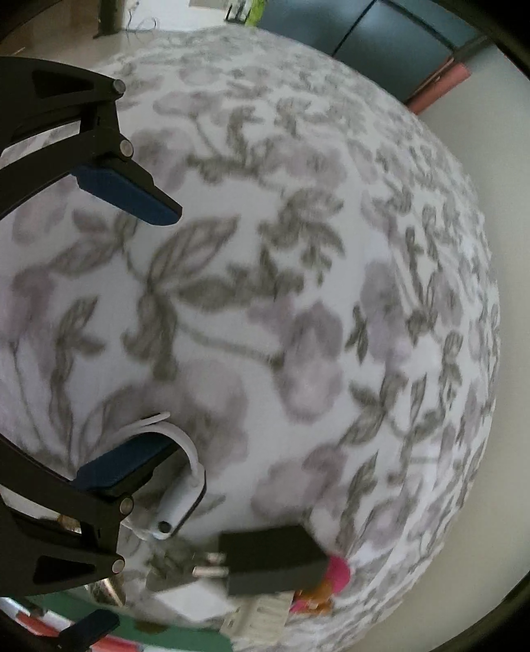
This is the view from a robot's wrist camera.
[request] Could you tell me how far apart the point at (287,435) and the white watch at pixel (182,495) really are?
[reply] 0.063 m
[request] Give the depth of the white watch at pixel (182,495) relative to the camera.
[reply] 0.090 m
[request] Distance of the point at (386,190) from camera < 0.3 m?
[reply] yes
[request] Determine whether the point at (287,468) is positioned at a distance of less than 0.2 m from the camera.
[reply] yes
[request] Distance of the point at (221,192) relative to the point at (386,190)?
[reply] 0.165 m
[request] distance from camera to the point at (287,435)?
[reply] 0.125 m
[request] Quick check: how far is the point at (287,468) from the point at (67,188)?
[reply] 0.214 m
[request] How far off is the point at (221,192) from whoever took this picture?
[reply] 0.137 m
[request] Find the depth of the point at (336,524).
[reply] 0.122 m
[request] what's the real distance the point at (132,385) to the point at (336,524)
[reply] 0.157 m
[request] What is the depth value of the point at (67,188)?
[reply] 0.109 m
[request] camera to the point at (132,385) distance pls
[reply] 0.108 m
